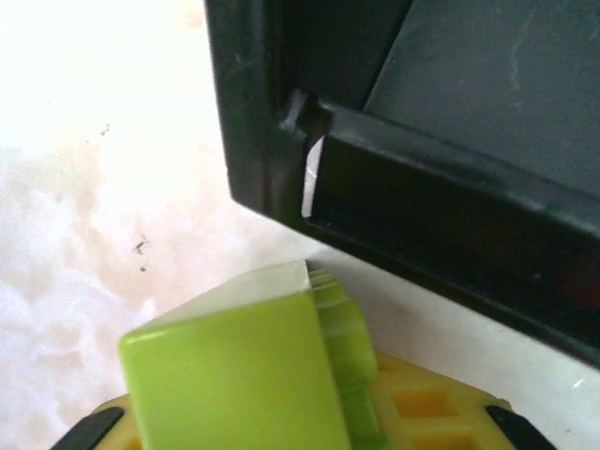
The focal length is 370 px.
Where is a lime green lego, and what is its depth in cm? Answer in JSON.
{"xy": [269, 372], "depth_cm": 4.5}
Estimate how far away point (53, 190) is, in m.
0.114
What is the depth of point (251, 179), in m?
0.058
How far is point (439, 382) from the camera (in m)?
0.072
